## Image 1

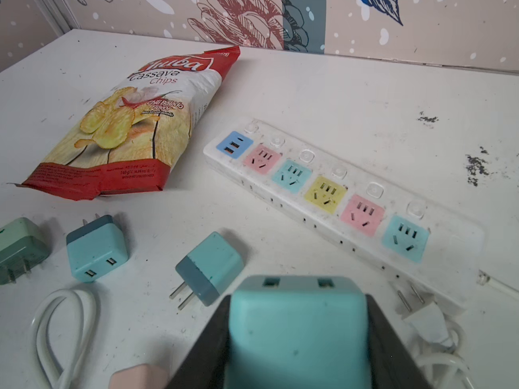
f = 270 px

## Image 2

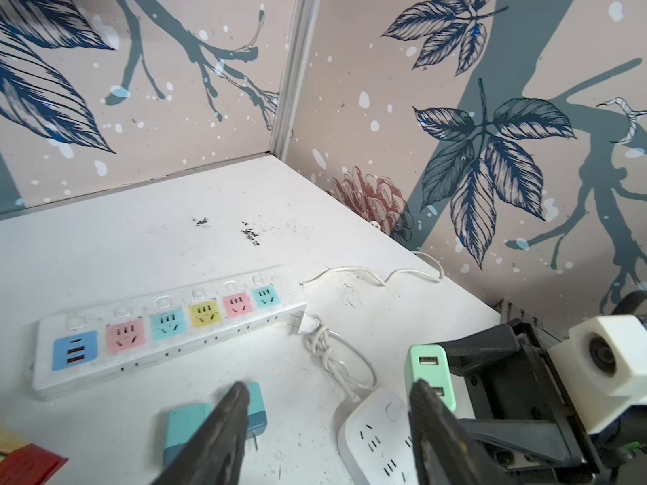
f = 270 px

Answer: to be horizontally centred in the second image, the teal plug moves left.
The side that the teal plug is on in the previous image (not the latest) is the left.
